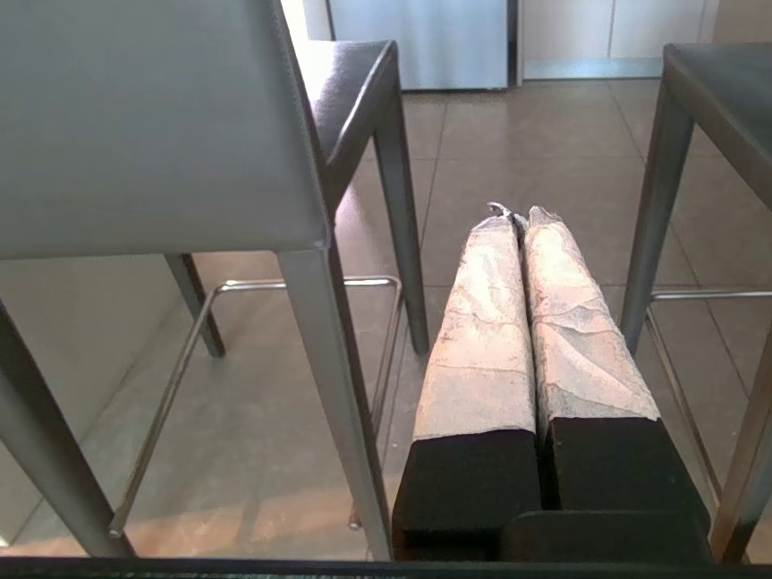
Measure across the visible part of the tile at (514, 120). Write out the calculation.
Physical span ≈ 60.7 cm
Edge pixels: (445, 122), (623, 118)
Span in pixels = √((623 − 445)² + (122 − 118)²) = 178 px
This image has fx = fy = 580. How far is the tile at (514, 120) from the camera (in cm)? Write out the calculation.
Distance from the camera = focal length × physical span ÷ span in pixels = 580 × 60.7 ÷ 178 = 197.8 cm
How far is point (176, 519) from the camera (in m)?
0.84
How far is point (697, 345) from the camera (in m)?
1.09
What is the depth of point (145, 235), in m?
0.43
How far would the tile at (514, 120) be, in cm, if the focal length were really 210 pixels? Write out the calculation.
Distance from the camera = focal length × physical span ÷ span in pixels = 210 × 60.7 ÷ 178 = 71.6 cm
